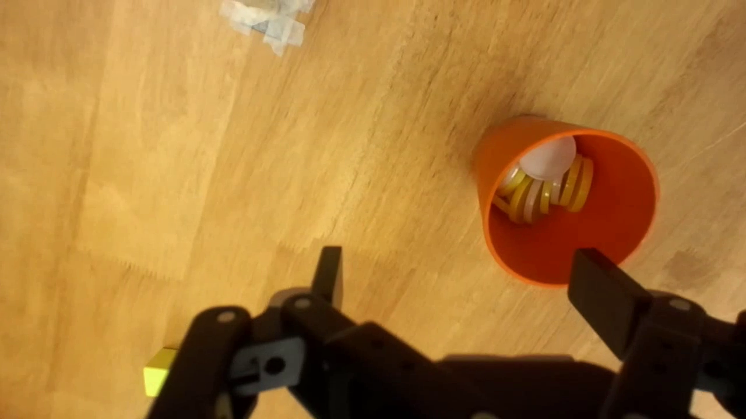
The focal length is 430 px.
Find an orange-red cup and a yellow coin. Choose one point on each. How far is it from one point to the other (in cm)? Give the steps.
Orange-red cup: pixel (532, 249), depth ≈ 22.9 cm
Yellow coin: pixel (579, 198), depth ≈ 22.6 cm
Offset across the image ≈ 3.6 cm
Depth offset = 22.9 - 22.6 = 0.3 cm
Total distance = sqrt(offset across the image^2 + depth offset^2) = sqrt(3.6^2 + 0.3^2) = 3.6 cm
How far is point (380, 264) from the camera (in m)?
0.305
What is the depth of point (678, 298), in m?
0.119
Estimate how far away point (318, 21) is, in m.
0.240
